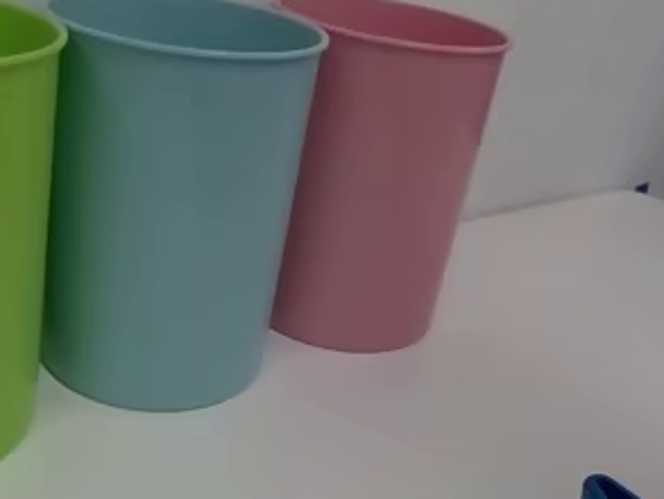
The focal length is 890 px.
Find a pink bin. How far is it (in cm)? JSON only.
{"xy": [397, 121], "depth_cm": 57.0}
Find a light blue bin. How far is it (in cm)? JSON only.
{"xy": [177, 155], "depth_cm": 46.9}
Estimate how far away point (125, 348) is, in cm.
52.2
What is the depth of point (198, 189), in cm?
47.9
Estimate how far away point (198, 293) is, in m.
0.51
